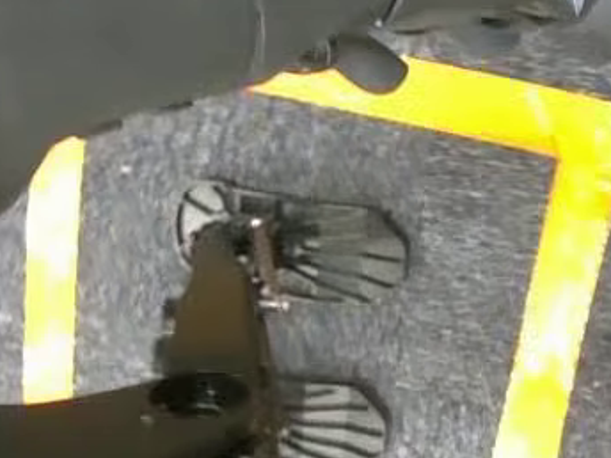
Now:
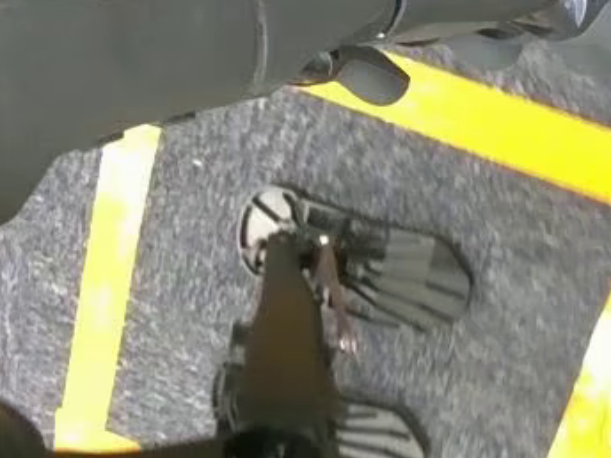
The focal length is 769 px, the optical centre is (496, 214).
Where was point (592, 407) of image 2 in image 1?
[540, 351]
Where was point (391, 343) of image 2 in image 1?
[338, 319]
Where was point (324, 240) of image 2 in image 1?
[256, 223]
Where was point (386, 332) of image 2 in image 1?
[331, 308]
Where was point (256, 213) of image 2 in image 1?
[189, 210]
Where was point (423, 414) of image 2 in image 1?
[379, 384]
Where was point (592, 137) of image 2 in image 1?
[501, 88]
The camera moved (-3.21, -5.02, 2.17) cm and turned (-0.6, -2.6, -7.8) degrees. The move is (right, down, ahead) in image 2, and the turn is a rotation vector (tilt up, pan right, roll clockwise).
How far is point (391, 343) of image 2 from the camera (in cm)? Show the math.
Same point in image 1: (338, 319)
Lens distortion: small
With the camera's turn undone = (338, 319) rotated by (0.6, 2.6, 7.8) degrees = (362, 290)
Shift in y = 290 − 343 = -53 px
Pixels from centre = 290 − 214 = 76 px
Depth = (focal length × move down − pixels from centre × move ahead) / shift = (769 × (-5.02) − 76 × 2.17) / (-53) = (-3860.38 − 164.92) / (-53) = -4025.3 / (-53) = 75.9 cm
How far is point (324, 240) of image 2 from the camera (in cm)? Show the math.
Same point in image 1: (256, 223)
Lens distortion: small
With the camera's turn undone = (256, 223) rotated by (0.6, 2.6, 7.8) degrees = (295, 185)
Shift in y = 185 − 240 = -55 px
Pixels from centre = 185 − 214 = -29 px
Depth = (focal length × move down − pixels from centre × move ahead) / shift = (769 × (-5.02) − (-29) × 2.17) / (-55) = (-3860.38 − (-62.93)) / (-55) = -3797.45 / (-55) = 69.0 cm
